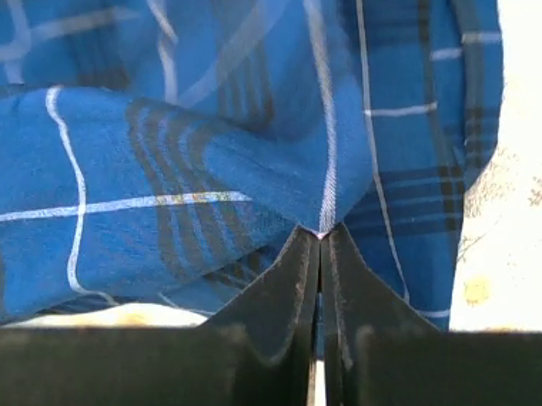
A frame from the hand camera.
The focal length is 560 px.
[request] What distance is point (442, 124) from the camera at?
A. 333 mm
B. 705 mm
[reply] A.
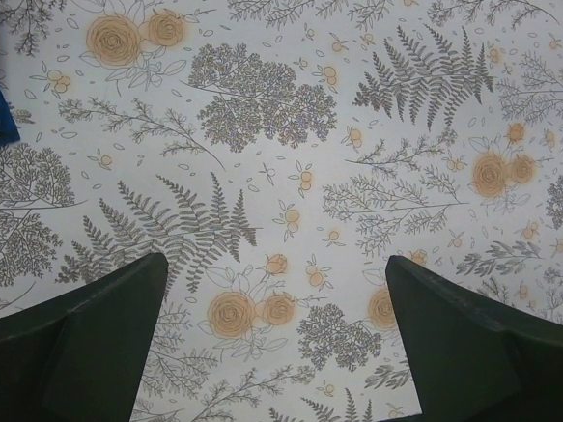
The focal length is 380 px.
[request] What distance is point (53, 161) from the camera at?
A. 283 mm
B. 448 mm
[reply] A.
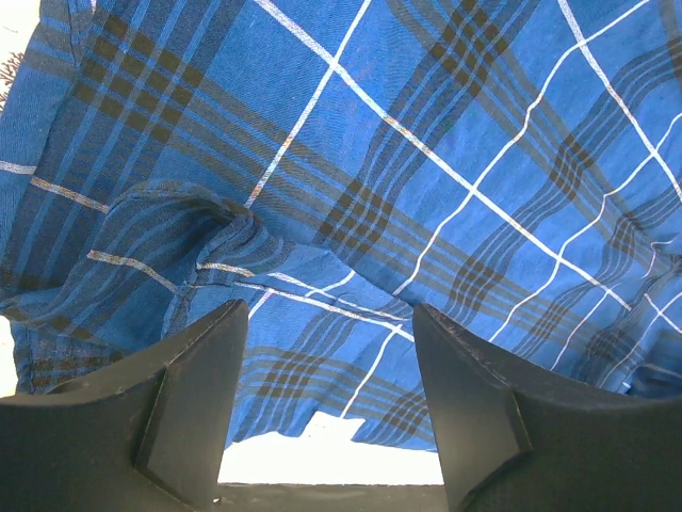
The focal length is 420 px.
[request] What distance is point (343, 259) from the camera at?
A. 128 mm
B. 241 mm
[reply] B.
